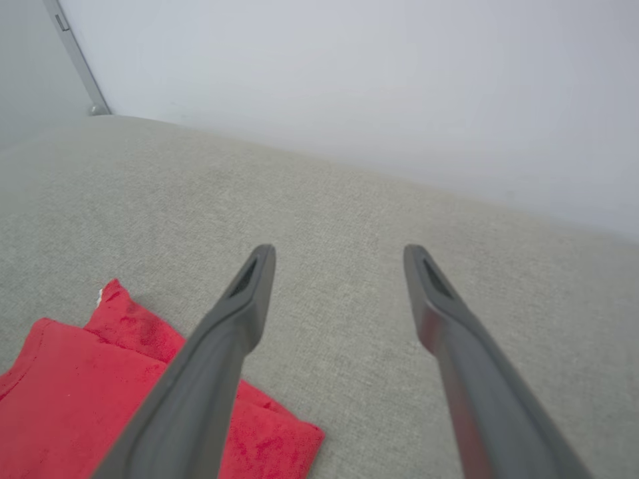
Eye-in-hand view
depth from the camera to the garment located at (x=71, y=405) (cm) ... 21
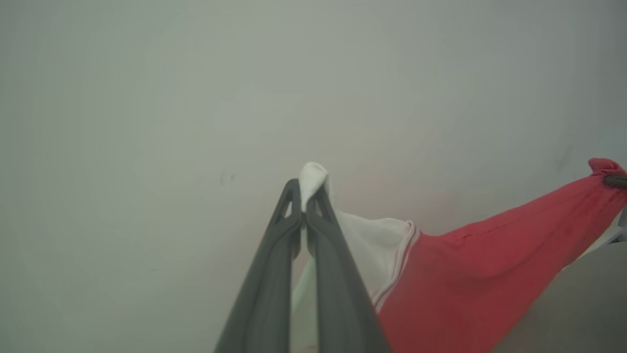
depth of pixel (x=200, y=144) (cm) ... 33
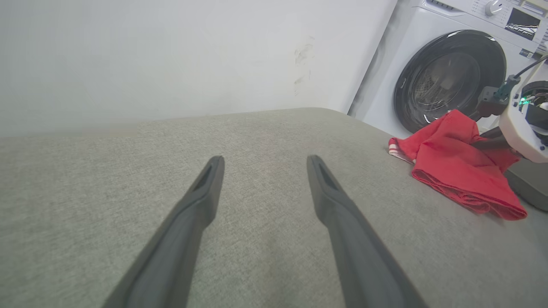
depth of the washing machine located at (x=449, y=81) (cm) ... 81
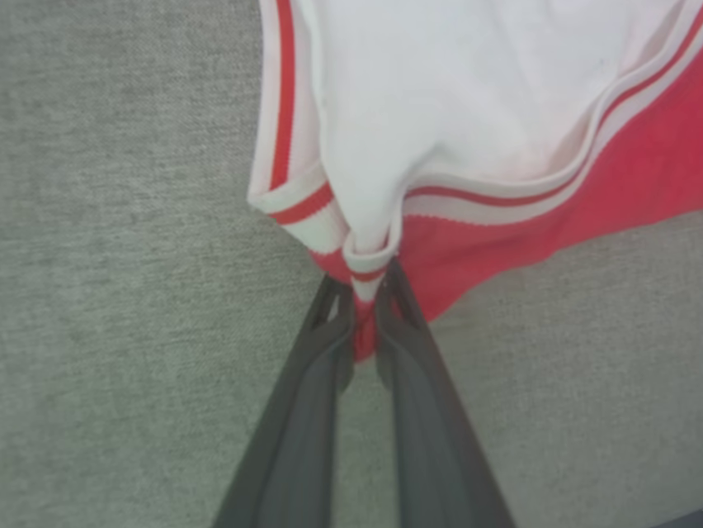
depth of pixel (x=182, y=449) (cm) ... 12
